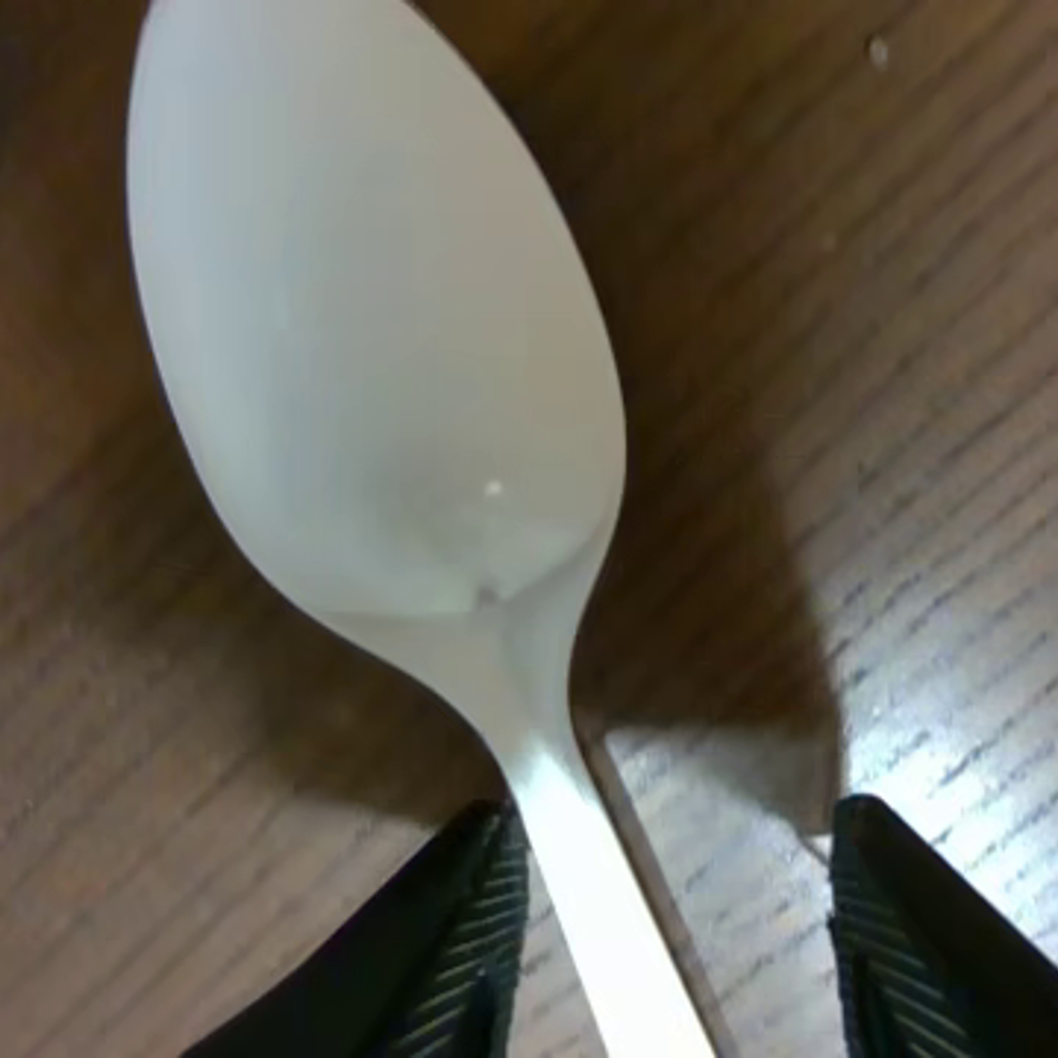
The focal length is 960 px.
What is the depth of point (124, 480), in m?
0.086
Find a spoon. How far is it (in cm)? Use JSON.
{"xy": [371, 307], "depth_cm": 7.8}
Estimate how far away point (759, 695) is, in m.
0.096
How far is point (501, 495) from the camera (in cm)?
8.5
